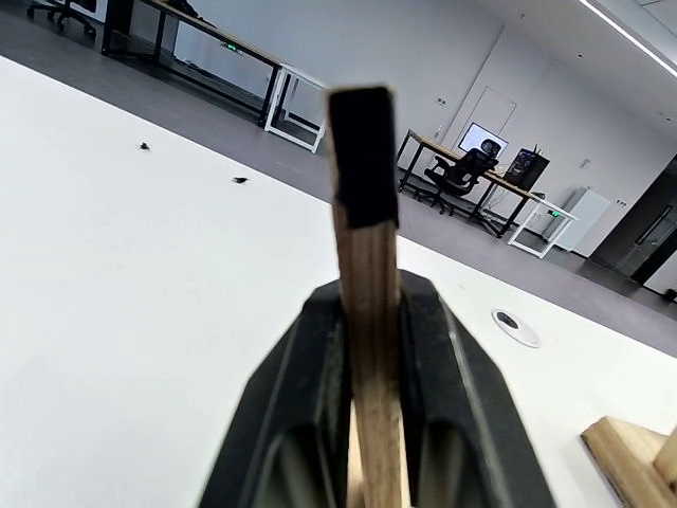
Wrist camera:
**What is the depth value of the spot at (385, 438)? Reply in plain English.**
The spot at (385, 438) sits 0.088 metres from the camera.

**What's the camera depth reading for the spot at (578, 440)? Reply in plain English.**
The distance from the camera to the spot at (578, 440) is 0.271 metres.

**How much distance lies between the spot at (169, 277) and the spot at (578, 440), point to point? Reply in plain English.**
The spot at (169, 277) and the spot at (578, 440) sit about 0.353 metres from each other.

**What is the depth value of the spot at (169, 277)? Reply in plain English.**
The spot at (169, 277) has a depth from the camera of 0.228 metres.

**Is the spot at (330, 348) or the spot at (123, 278) the nearer one? Reply in plain English.**
Of the spot at (330, 348) and the spot at (123, 278), the one in front from the camera's view is the spot at (330, 348).

**Which of the two, the spot at (404, 325) or the spot at (605, 470), is further from the camera? Reply in plain English.**
Of the spot at (404, 325) and the spot at (605, 470), the one farther from the camera is the spot at (605, 470).

**What is the Euclidean distance between the spot at (385, 438) and the spot at (123, 278)? Reply in plain English.**
distance from the spot at (385, 438) to the spot at (123, 278) is roughly 0.204 metres

**How far apart are the spot at (330, 348) and the spot at (404, 325) in real space, point to point? Reply in plain English.**
Between the spot at (330, 348) and the spot at (404, 325), the distance is 0.016 metres.

